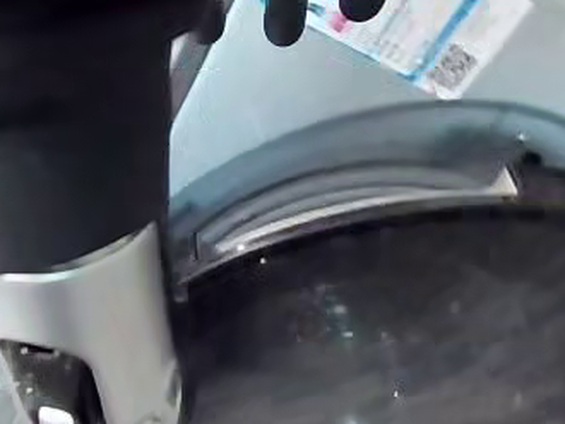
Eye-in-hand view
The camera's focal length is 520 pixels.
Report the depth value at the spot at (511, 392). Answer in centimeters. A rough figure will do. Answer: Close to 34 cm.
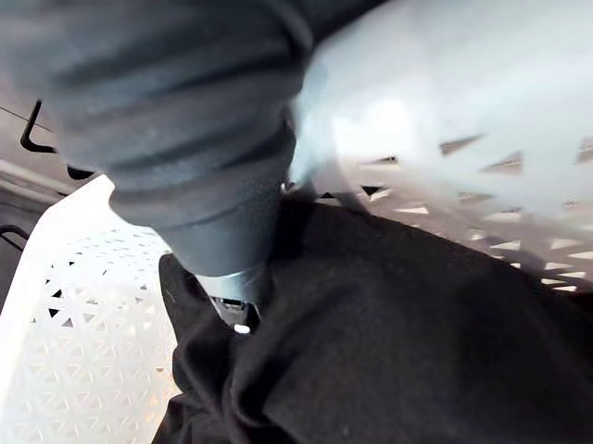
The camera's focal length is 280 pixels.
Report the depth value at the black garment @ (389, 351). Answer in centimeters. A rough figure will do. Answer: Close to 7 cm.
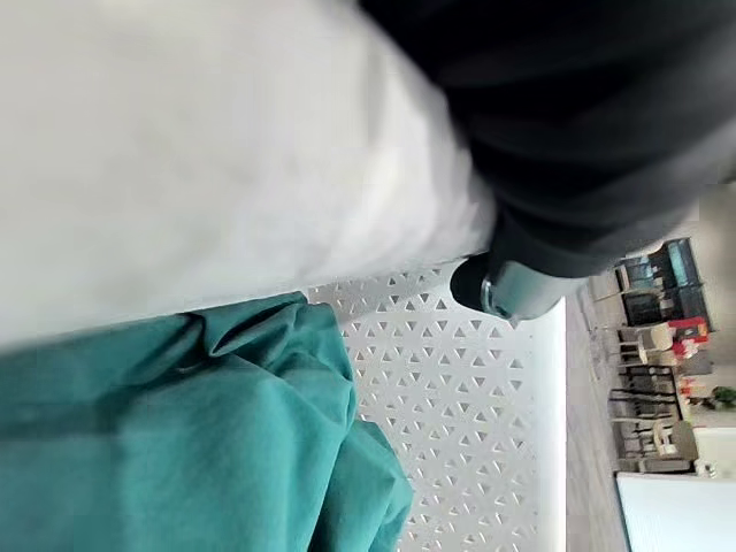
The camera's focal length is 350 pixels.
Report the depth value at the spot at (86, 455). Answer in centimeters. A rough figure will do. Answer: Close to 7 cm.
